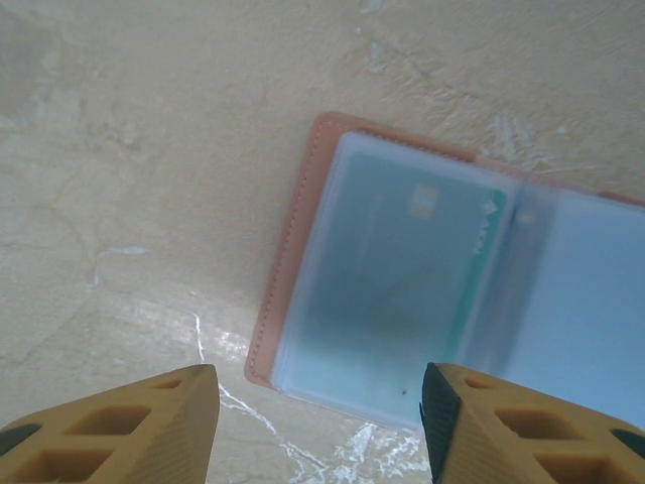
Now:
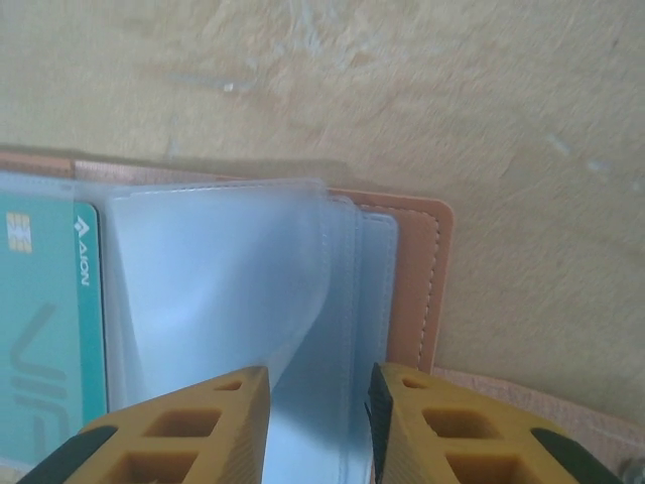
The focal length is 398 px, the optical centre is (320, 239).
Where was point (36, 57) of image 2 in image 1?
[288, 131]
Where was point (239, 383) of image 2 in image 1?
on the gripper
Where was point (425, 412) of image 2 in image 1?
on the gripper
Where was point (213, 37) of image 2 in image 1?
[438, 137]
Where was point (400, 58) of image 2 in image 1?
[567, 169]
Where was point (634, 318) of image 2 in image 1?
out of view
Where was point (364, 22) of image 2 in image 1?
[546, 144]
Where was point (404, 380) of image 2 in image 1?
on the gripper
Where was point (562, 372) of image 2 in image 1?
out of view
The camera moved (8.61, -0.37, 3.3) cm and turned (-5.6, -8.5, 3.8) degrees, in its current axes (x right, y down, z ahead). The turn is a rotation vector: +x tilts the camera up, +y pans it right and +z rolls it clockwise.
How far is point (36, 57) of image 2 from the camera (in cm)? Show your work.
Match in image 1: (288, 131)
Lens distortion: small
Corrected for the turn = (288, 131) rotated by (5.6, 8.5, -3.8) degrees = (338, 89)
Parallax in x = 338 - 36 = 302 px
Pixels from centre = 338 - 320 = 18 px
Depth = (focal length * move right - pixels from centre * move ahead) / parallax = (398 * 8.61 - 18 * 3.3) / 302 = (3426.78 - 59.4) / 302 = 3367.38 / 302 = 11.2 cm
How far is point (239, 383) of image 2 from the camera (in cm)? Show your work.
Match in image 1: it moves with the camera, so can't triangulate
Estimated depth ~ 8.1 cm
